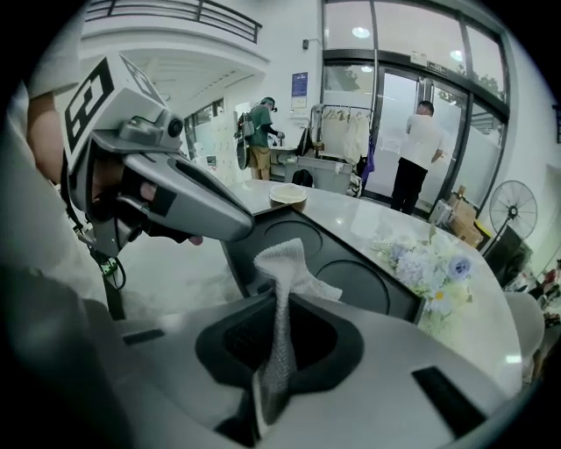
Query: Which of the box at column 351, row 262 and the cloth at column 283, row 262 is at the front, depth-wise?
Result: The cloth.
Query: Estimate depth: point column 311, row 133.
Result: I'd say 197.4 centimeters.
Query: How far away from the viewer does point column 211, row 270 sit?
Result: 21.1 centimeters or so.
